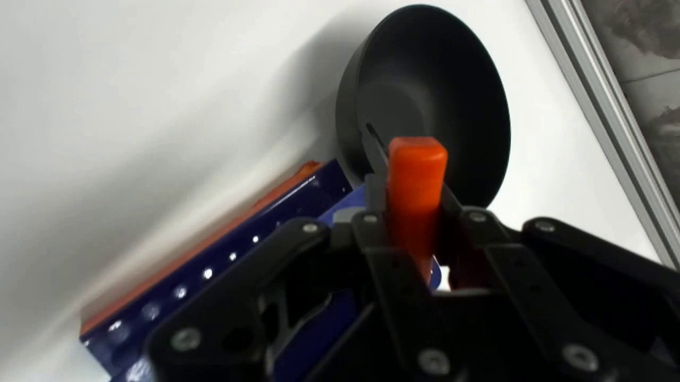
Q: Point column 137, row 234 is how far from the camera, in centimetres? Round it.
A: 25 cm
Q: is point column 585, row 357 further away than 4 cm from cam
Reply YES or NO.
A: YES
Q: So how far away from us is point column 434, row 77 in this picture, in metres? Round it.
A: 0.34 m
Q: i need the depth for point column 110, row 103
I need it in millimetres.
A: 248 mm
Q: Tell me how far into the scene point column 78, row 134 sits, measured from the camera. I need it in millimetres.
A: 238 mm
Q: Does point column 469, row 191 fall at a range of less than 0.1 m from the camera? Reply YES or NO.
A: NO
